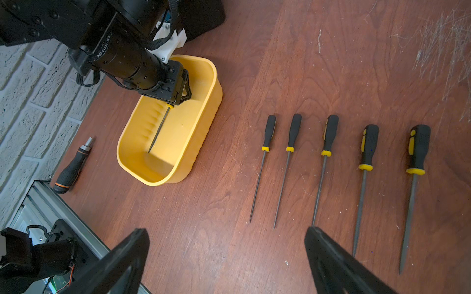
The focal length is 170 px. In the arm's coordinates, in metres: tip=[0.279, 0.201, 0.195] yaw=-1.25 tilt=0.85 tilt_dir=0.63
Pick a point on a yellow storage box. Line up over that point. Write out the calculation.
Yellow storage box: at (157, 167)
Where the gripper would land: (268, 218)
Gap right in the picture: about -0.230 m
Gap up in the picture: about 0.090 m
Picture right, in the arm's axes = (cos(yaw), sin(yaw)) = (cos(-1.25), sin(-1.25)) = (0.315, -0.949)
Picture up, in the arm's axes = (-sin(yaw), cos(yaw)) = (0.949, 0.315)
Move = gap right * picture right + gap up * picture up = -0.230 * (0.315, -0.949) + 0.090 * (0.949, 0.315) = (0.013, 0.247) m
Target = tip + move = (0.279, 0.201) + (0.013, 0.247) = (0.292, 0.448) m
Length of the move = sqrt(0.013^2 + 0.247^2) = 0.247 m
Lined up before moving (within 0.02 m)? 0.247 >= 0.02, so no
